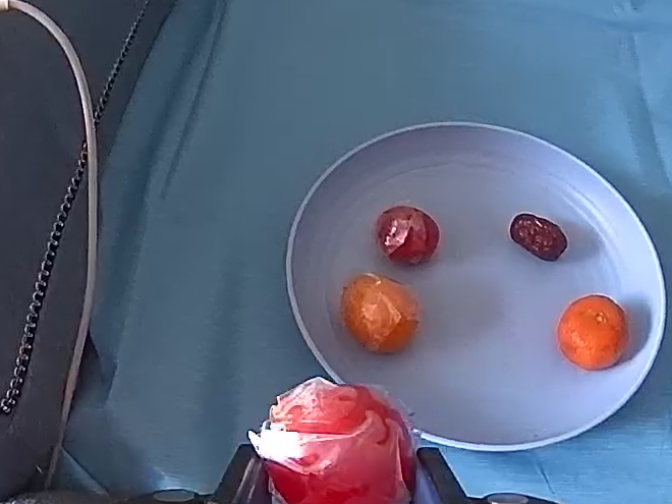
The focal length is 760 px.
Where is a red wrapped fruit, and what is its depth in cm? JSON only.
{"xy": [407, 235], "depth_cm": 38.6}
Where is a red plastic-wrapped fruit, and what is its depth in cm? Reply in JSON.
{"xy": [338, 454], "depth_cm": 13.9}
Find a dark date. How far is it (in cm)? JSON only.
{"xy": [537, 235], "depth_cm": 39.9}
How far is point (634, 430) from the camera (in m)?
0.36
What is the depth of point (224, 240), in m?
0.40
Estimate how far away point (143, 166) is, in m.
0.42
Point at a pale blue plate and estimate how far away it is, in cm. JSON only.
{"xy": [641, 263], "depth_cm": 39.0}
